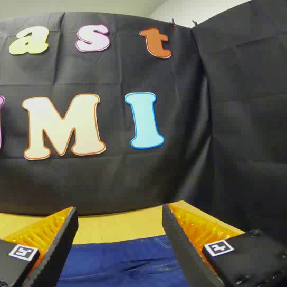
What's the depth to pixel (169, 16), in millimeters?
1279 millimeters

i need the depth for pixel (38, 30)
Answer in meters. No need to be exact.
0.62 meters

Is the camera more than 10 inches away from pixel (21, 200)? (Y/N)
Y

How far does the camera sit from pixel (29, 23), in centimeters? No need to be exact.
59 centimeters

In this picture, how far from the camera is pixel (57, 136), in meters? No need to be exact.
0.72 meters

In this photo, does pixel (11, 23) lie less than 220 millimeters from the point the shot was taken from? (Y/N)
N

